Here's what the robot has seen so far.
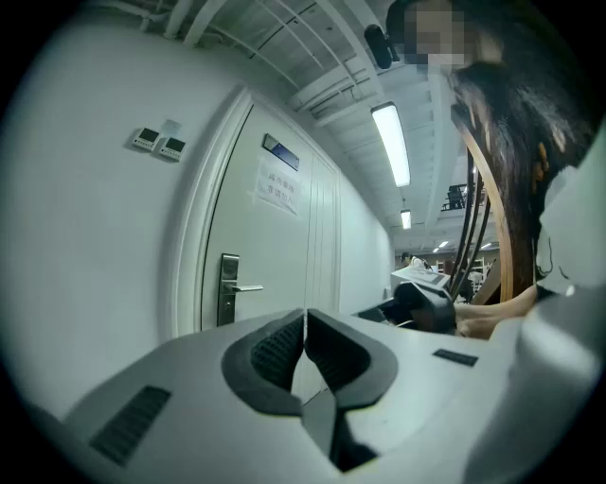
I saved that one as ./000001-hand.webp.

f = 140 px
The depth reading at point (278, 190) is 74.2 cm.
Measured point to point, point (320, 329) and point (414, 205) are 375.2 cm apart.
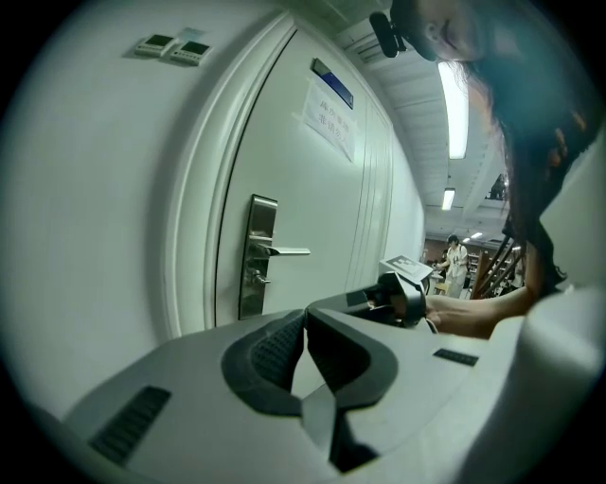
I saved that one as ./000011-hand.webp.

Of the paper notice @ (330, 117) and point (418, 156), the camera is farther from point (418, 156).
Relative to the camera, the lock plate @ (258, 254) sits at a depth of 34.3 cm.
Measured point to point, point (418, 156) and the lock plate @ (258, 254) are 268.0 cm apart.
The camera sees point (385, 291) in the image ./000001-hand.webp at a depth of 297.1 cm.
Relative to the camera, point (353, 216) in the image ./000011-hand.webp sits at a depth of 62.9 cm.
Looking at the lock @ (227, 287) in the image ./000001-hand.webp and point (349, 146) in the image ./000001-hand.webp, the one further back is point (349, 146) in the image ./000001-hand.webp.
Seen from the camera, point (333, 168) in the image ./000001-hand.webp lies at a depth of 127.7 cm.
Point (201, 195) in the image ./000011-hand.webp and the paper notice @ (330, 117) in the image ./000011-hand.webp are 54.6 cm apart.
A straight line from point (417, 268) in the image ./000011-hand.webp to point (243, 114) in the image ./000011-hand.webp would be 47.6 cm long.
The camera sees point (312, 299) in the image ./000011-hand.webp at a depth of 52.8 cm.
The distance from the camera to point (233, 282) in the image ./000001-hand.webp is 50.8 cm.
